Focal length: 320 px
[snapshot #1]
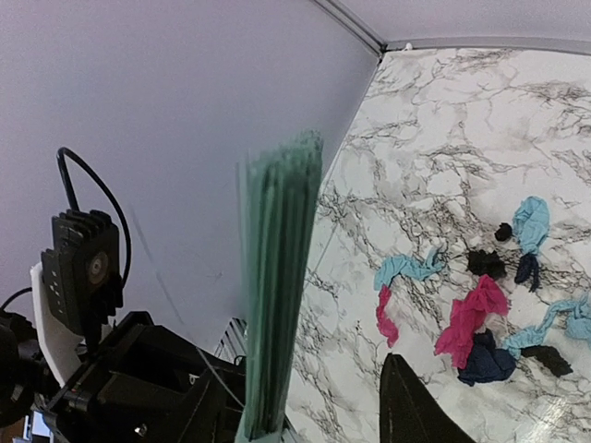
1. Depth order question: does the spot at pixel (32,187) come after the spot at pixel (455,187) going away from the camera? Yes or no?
yes
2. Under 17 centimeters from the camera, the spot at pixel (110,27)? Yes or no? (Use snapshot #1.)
no
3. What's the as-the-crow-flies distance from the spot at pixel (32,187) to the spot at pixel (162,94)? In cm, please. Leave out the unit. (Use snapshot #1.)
29.8
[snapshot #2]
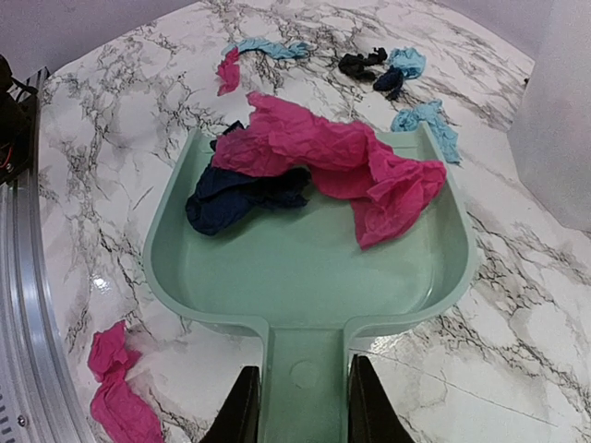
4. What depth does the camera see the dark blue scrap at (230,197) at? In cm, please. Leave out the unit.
14.6
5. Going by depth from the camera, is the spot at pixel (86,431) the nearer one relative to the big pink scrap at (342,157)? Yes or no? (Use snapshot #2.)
no
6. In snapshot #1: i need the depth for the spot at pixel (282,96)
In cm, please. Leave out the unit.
60.7
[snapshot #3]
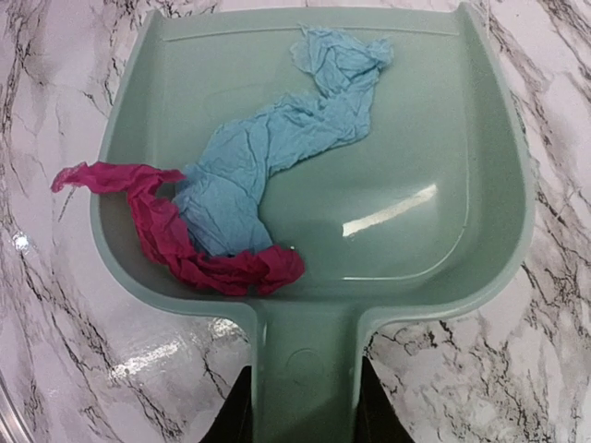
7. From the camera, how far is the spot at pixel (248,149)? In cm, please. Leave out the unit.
10.7
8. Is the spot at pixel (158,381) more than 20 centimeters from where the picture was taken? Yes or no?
no
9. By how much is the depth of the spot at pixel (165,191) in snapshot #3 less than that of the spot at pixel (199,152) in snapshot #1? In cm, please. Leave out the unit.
46.3
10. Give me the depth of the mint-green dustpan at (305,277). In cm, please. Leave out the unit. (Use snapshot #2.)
14.0
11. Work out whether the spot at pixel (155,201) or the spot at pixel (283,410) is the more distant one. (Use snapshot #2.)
spot at pixel (155,201)
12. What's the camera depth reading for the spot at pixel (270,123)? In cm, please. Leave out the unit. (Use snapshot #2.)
13.8
